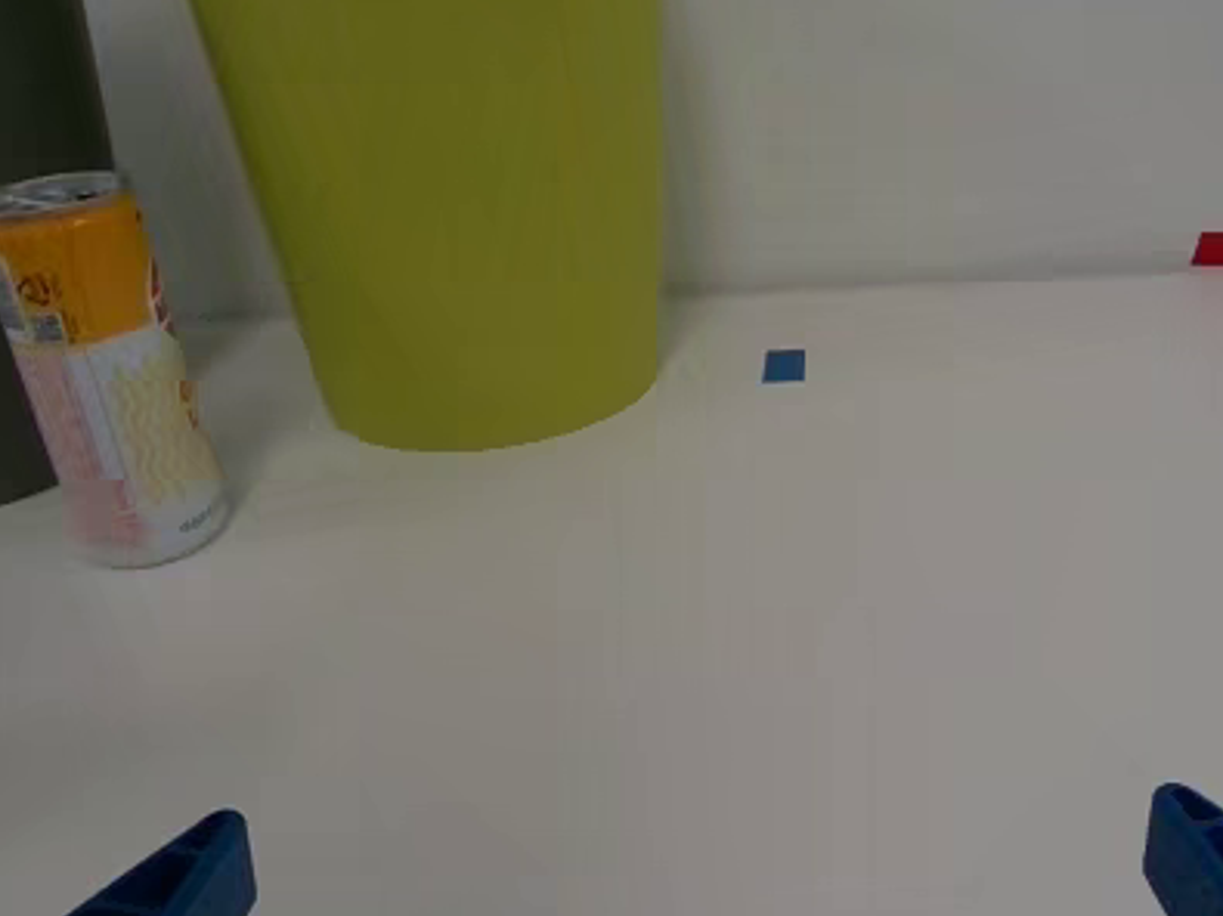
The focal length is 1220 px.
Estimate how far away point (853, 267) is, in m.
0.664
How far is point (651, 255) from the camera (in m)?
0.535
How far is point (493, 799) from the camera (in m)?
0.323
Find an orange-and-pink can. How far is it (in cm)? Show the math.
Position in the image: (97, 366)
Edge pixels: (40, 180), (167, 562)
Span in pixels = √((167 - 40)² + (562 - 180)²) = 403 px
Physical span ≈ 14.0 cm
Depth = focal length × physical span / span in pixels = 1220 × 14.0 / 403 = 42.4 cm
